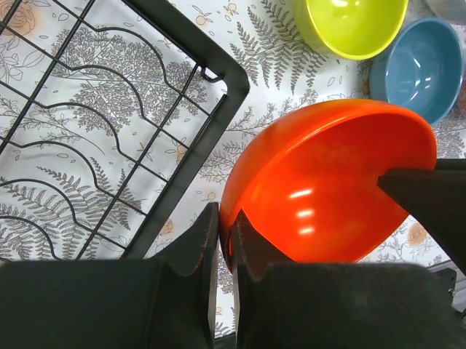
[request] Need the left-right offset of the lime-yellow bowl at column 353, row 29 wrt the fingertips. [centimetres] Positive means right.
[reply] 12.7
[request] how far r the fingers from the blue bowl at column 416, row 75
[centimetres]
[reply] 33.0
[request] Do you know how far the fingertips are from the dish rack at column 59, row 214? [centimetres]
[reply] 18.4
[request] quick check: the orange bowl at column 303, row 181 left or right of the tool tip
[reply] right
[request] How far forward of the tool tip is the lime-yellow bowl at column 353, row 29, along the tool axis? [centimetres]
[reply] 21.4
